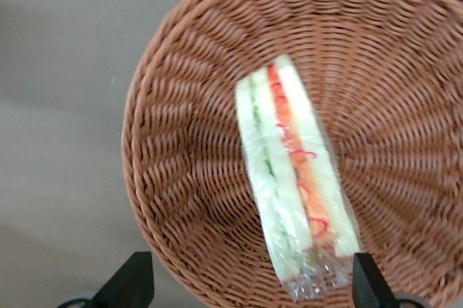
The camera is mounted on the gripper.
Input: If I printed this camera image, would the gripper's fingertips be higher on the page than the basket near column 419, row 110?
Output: no
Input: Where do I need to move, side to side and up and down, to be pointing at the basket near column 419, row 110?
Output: right 12.3 centimeters, up 6.5 centimeters
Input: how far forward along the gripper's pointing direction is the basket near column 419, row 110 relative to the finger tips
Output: 11.9 centimeters
